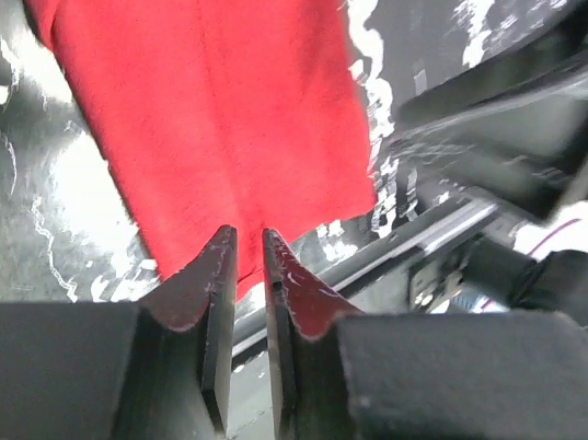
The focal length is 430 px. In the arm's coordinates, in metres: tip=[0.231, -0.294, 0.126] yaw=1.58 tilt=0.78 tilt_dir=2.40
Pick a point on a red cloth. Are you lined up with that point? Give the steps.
Red cloth: pixel (192, 26)
Spot straight below the gripper: (145, 165)
Gap right in the image ~ 0.031 m
Gap up in the image ~ 0.071 m
Image right, in the arm's axes = (cos(yaw), sin(yaw)) = (cos(1.58), sin(1.58)) = (-0.009, 1.000)
Image up, in the arm's axes = (-sin(yaw), cos(yaw)) = (-1.000, -0.009)
Move = gap right * image right + gap up * image up = 0.031 * (-0.009, 1.000) + 0.071 * (-1.000, -0.009) = (-0.071, 0.030) m
Target = tip + move = (0.231, -0.294) + (-0.071, 0.030) = (0.160, -0.264) m
Distance to move = sqrt((-0.071)**2 + 0.030**2) = 0.077 m
Lined up (within 0.02 m)? 0.077 >= 0.02, so no
